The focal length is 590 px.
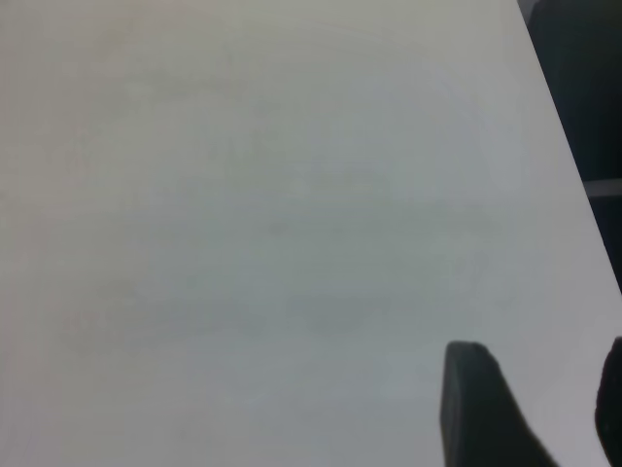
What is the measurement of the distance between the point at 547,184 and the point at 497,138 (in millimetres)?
63

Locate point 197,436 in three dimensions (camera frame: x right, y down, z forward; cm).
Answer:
(-7.6, 13.9, 41.8)

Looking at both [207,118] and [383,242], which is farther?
[207,118]

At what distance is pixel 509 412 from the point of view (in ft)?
0.318

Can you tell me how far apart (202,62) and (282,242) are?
0.751 ft

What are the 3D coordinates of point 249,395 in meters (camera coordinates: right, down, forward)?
(-0.041, 0.114, 0.432)

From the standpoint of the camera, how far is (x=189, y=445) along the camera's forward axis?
41.5 centimetres

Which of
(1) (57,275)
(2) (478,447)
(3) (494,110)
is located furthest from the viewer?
(3) (494,110)

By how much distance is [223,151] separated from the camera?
0.548m

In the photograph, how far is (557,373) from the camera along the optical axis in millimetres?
437

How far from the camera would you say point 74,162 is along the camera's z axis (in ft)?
1.783

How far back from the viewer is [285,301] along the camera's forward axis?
0.470m

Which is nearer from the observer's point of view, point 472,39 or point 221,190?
point 221,190

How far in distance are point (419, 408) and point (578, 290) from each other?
6.39 inches

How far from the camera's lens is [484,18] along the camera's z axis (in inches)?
24.87

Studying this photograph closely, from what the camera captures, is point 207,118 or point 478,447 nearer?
point 478,447

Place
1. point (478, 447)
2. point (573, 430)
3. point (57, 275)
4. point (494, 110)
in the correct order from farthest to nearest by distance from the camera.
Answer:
1. point (494, 110)
2. point (57, 275)
3. point (573, 430)
4. point (478, 447)

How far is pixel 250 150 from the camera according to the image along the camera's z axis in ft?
1.798

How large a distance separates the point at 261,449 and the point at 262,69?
0.369 metres

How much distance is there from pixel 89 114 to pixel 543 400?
1.536ft

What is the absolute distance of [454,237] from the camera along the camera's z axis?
497mm

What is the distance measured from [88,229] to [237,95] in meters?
0.192

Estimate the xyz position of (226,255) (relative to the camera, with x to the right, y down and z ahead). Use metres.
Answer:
(-0.066, 0.014, 0.492)
